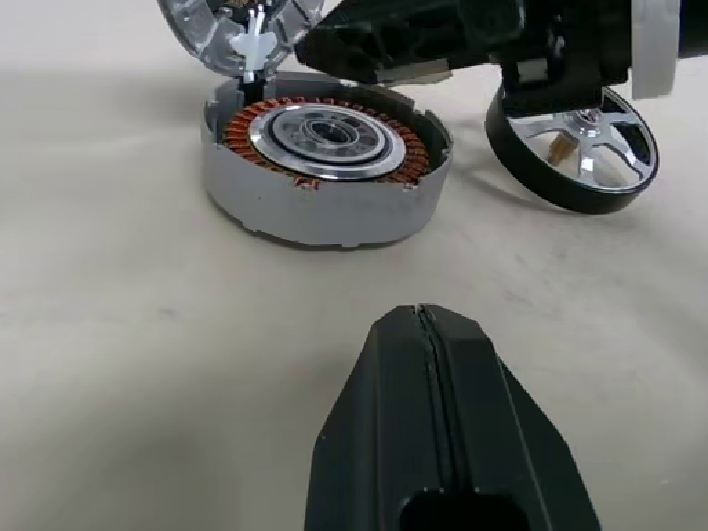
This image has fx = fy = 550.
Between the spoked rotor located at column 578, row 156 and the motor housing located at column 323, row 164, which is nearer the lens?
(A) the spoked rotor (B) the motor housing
B
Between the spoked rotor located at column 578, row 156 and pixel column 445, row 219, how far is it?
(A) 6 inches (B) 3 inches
B
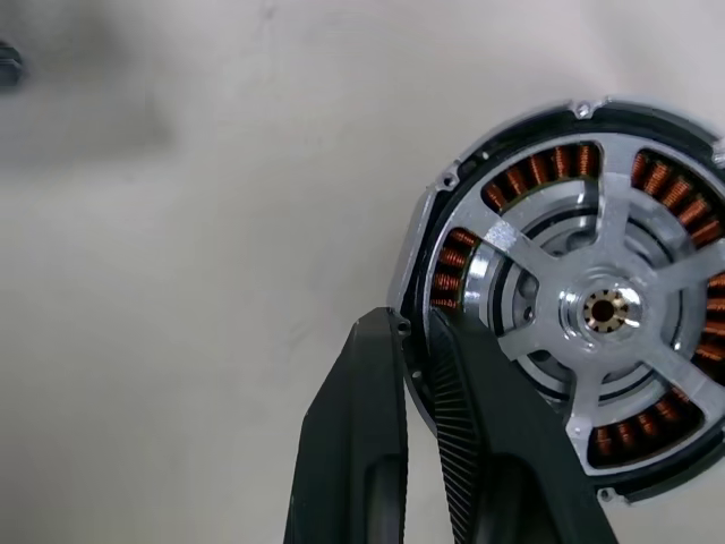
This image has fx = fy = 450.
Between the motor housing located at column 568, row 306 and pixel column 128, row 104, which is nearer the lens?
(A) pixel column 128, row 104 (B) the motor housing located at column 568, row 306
B
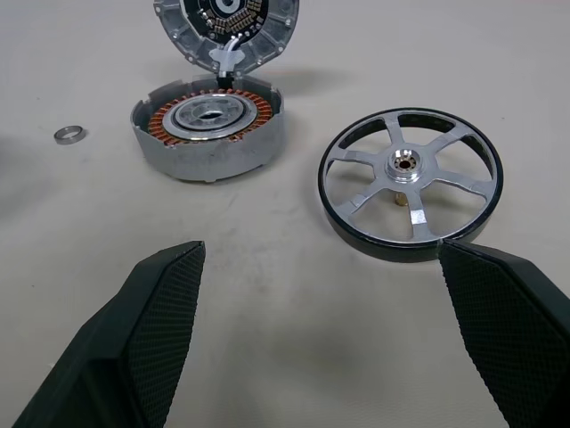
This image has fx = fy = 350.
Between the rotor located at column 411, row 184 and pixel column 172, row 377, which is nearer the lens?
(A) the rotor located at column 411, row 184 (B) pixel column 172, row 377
B
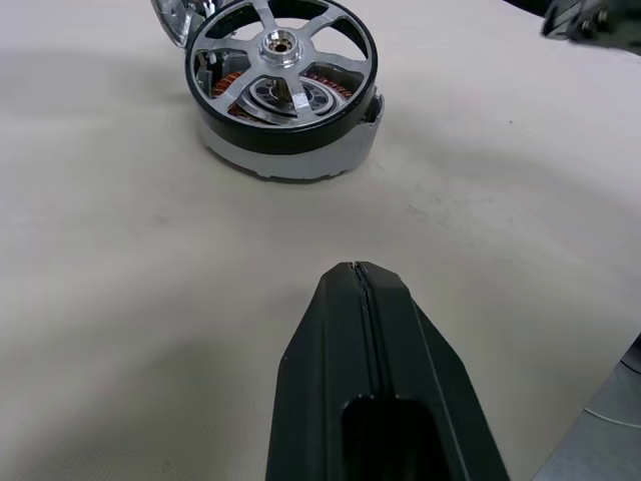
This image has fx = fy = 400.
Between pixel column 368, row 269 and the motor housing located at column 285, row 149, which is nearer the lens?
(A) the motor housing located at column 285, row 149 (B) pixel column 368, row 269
B
